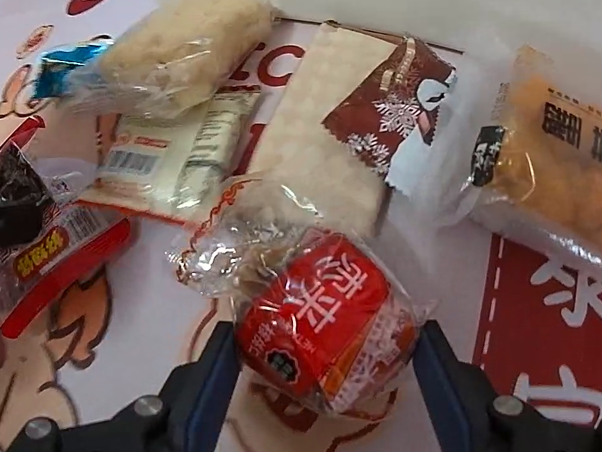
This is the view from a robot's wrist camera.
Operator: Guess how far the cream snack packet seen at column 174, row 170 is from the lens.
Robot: The cream snack packet seen at column 174, row 170 has a depth from the camera of 15.2 cm.
